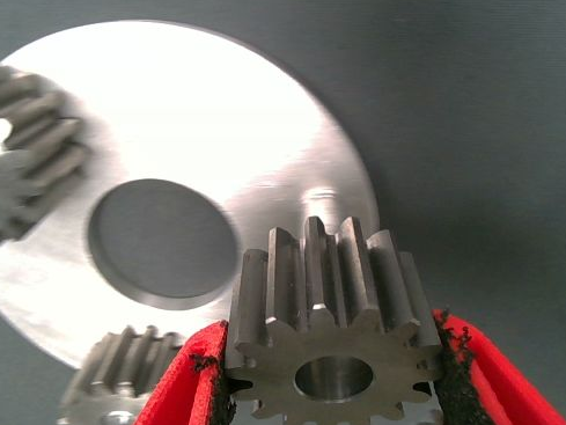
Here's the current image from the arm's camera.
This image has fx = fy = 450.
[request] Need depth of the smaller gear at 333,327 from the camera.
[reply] Roughly 7.6 cm.
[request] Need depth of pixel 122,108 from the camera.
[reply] Roughly 12.5 cm.
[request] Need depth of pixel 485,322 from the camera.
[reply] Roughly 16.7 cm.
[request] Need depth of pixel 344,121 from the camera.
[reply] Roughly 13.1 cm.
